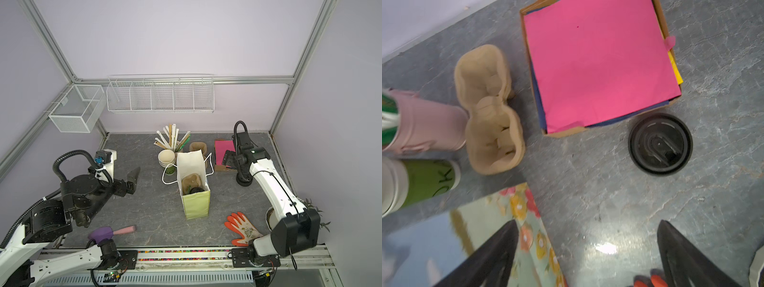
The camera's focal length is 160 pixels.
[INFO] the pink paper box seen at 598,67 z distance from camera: 240 millimeters
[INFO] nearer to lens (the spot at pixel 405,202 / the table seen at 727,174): The table seen at 727,174
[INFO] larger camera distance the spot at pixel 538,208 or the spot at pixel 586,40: The spot at pixel 538,208
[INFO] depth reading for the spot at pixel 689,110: 245 millimeters
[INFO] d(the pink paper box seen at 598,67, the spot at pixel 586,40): 46 millimeters
